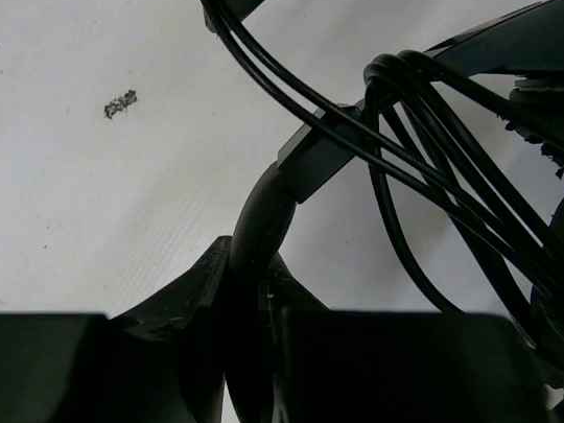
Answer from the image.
- distance pixel (172,69) to pixel (173,325) (m): 0.263
- pixel (167,233) camera depth (m): 0.293
- viewer distance to pixel (234,245) (m): 0.111
- depth order pixel (177,73) vs pixel (173,325) - farther: pixel (177,73)
- camera-to-pixel (172,69) distance (m): 0.298
- pixel (402,222) depth estimate (m): 0.285
